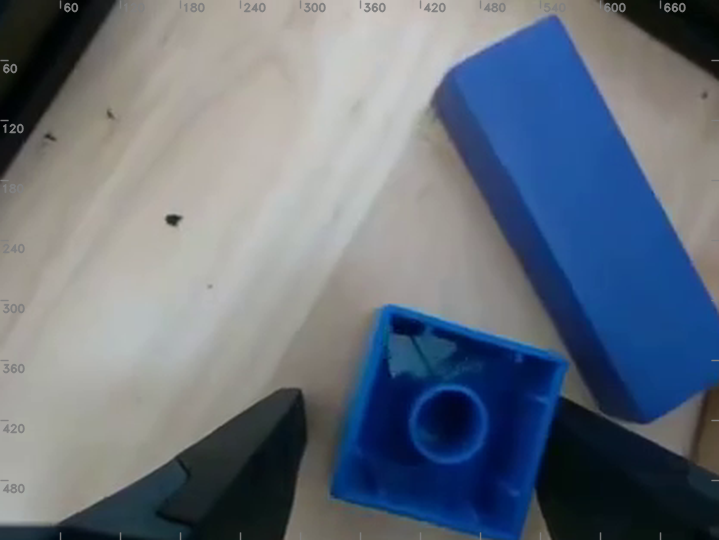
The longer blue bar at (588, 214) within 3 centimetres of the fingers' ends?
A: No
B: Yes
A
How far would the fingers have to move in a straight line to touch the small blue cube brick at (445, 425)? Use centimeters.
1.6 centimetres
